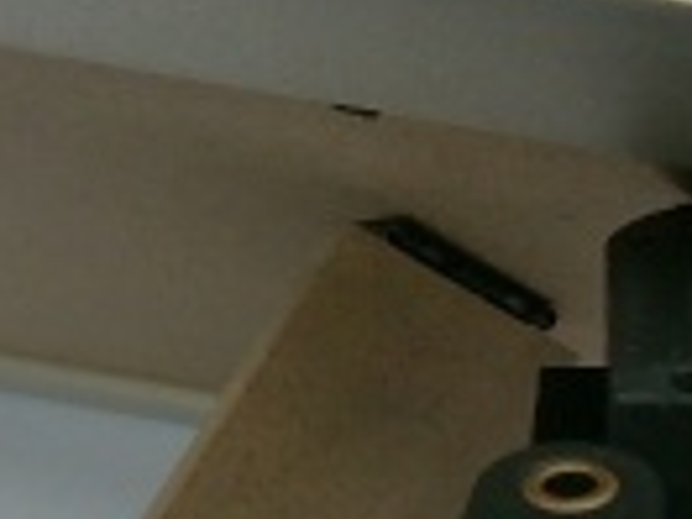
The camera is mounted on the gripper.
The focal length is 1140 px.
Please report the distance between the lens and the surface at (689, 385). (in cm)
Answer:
7.9
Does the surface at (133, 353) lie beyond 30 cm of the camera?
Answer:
No.
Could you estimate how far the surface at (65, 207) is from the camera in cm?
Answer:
18.9
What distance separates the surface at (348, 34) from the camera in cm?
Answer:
8.6
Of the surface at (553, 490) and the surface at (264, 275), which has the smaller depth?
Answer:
surface at (553, 490)
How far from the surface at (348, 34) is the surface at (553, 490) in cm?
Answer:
3.7
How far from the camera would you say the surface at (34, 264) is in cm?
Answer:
21.6
